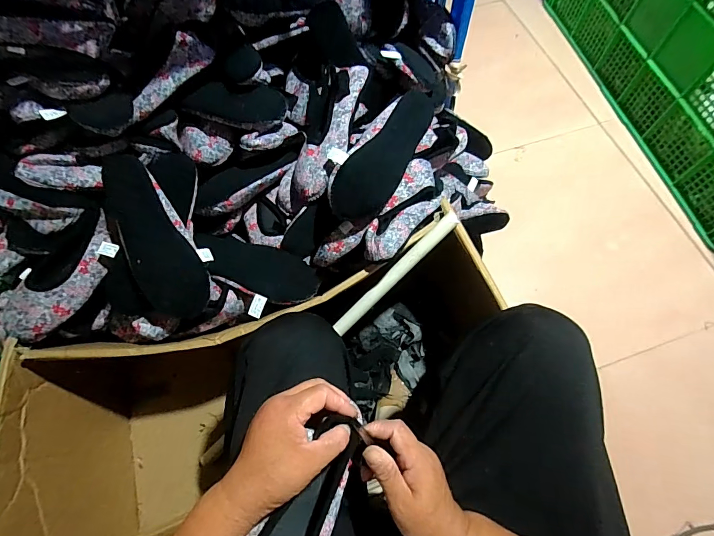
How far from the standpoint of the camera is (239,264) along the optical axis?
63.8cm

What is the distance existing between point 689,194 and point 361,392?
102.6 cm

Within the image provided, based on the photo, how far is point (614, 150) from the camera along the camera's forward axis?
1.09 metres

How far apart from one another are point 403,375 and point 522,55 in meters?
1.16

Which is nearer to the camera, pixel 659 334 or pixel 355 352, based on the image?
pixel 355 352

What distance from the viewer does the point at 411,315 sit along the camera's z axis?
0.81 metres

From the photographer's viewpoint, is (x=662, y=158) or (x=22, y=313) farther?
(x=662, y=158)

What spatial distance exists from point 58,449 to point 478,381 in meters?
0.65

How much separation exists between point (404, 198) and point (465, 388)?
1.065ft

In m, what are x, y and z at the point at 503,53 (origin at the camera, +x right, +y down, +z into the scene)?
(0.497, -0.727, 1.304)

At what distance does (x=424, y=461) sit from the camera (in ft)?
1.17

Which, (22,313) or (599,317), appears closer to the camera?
(22,313)

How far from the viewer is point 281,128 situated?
689mm

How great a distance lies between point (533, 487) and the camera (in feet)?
1.30

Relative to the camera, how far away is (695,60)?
0.95 metres

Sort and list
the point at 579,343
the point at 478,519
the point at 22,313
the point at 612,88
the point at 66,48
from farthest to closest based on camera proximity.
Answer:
the point at 612,88 → the point at 66,48 → the point at 22,313 → the point at 579,343 → the point at 478,519

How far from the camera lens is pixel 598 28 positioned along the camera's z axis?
1233 mm

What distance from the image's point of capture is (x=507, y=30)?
1.35m

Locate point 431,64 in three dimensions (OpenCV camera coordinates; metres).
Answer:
(0.158, -0.429, 0.809)

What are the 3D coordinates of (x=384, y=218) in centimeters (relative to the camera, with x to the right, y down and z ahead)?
(4.5, -8.2, 64.2)

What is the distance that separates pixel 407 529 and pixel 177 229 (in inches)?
19.23

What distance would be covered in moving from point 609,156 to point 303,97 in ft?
2.94

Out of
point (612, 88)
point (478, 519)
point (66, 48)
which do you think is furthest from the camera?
point (612, 88)
